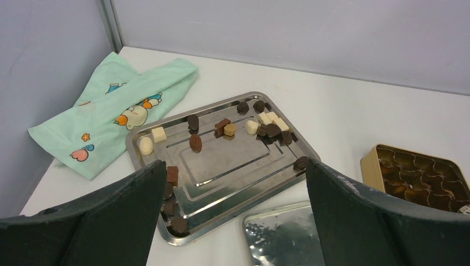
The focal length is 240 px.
Operator: Relative to the gripper, is the green cloth seen at (x=82, y=135) on the right or the left in this photo? Answer in JSON.
Robot: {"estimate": "left"}
Operator: Is the metal tray seen at (x=234, y=174) too far for the gripper's fingertips, given they can travel 10 cm at most? Answer in JSON.
Robot: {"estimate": true}
Operator: Would a 8.5 cm advance of the gripper push its fingertips past the spot where they're even with the green cloth seen at (x=82, y=135)? Answer in JSON.
Robot: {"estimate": false}
